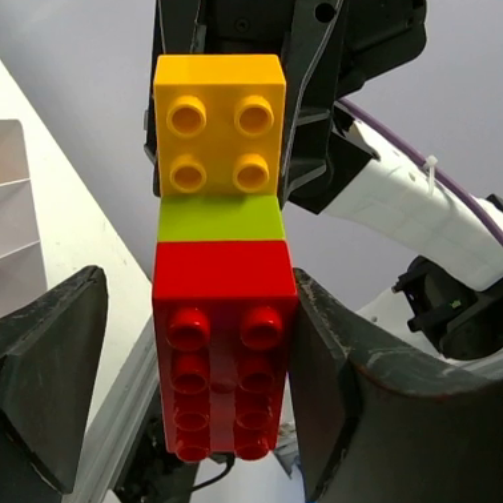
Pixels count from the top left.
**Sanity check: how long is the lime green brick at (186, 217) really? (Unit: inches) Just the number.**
1.2

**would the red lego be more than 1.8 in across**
no

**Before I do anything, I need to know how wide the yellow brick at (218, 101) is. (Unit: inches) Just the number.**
1.2

